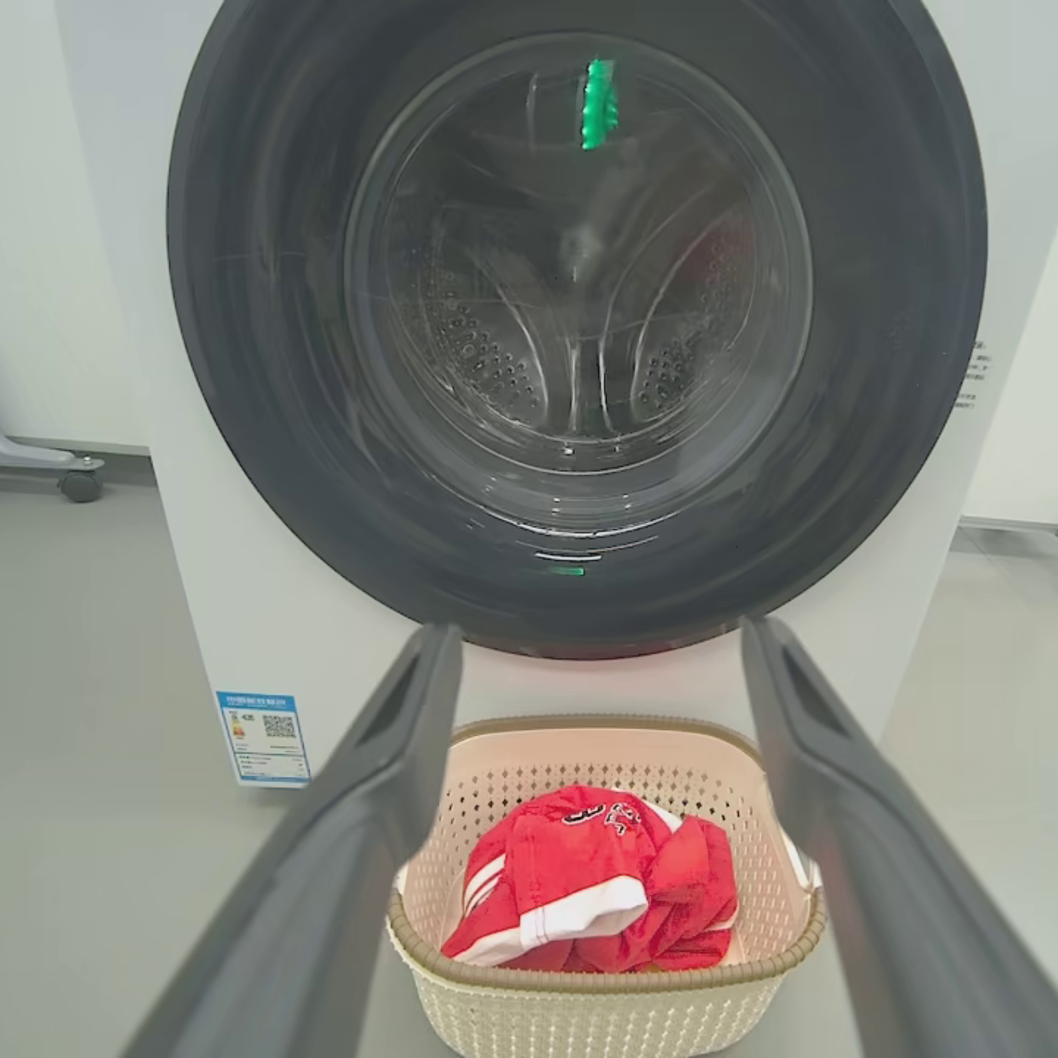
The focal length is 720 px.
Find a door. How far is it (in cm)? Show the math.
Pixel: (910, 293)
Endpoints: (181, 329), (976, 329)
Size in pixels = 976 − 181 = 795 px
Actual size ≈ 48.6 cm
Distance = focal length × actual size / size in pixels = 720 × 48.6 / 795 = 44.0 cm
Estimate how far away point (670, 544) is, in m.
0.516
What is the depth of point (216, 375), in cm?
45.8
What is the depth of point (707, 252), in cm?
48.0
